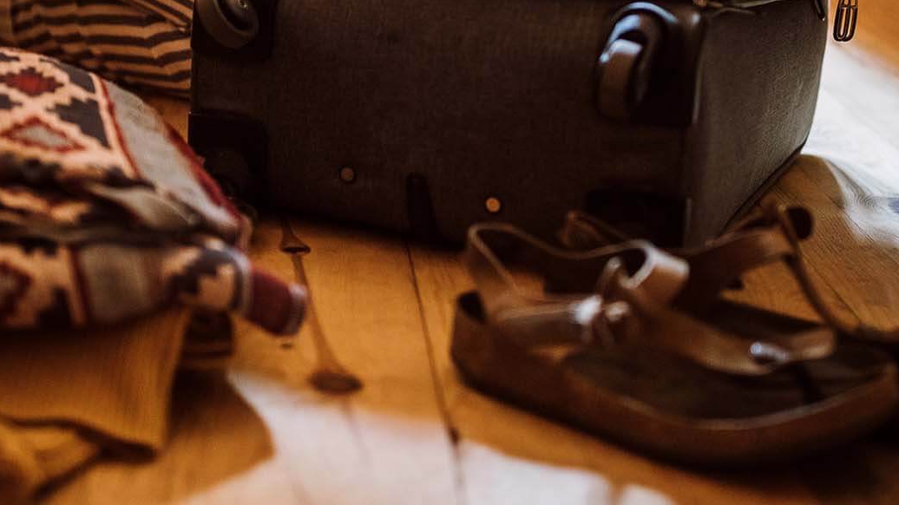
(1) Guess how far the leather sandal at (x=655, y=357) is from the lens.
Solution: 103.9 cm
(2) What's the grasp width for the leather sandal at (x=655, y=357)?
Solution: 10.5 cm
